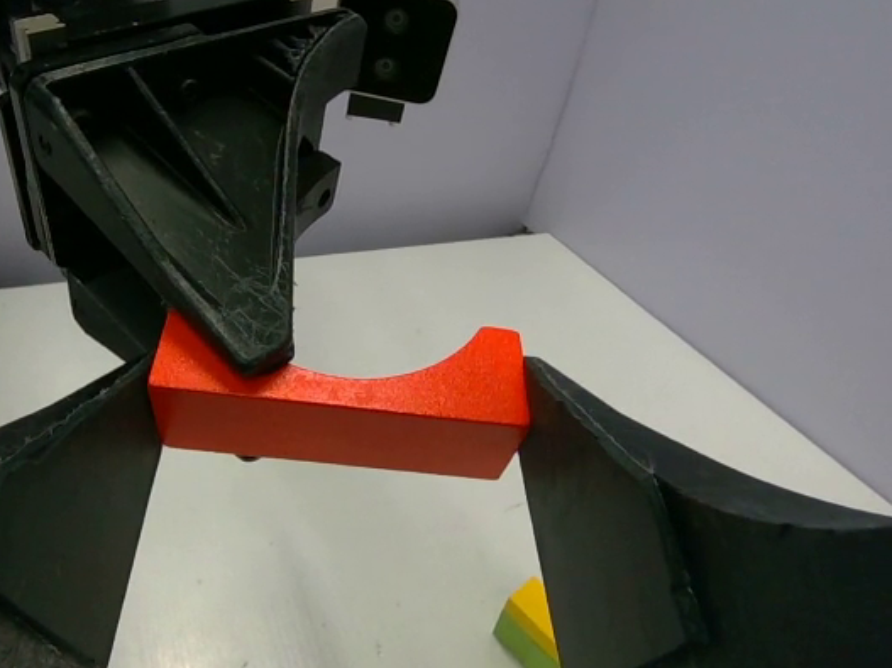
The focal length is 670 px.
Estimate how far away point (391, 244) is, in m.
0.871
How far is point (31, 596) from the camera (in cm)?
8.9
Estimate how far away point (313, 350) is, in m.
0.612
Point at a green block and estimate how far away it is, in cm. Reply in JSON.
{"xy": [510, 635], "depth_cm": 39.1}
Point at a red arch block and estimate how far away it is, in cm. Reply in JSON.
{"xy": [454, 418], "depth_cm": 13.2}
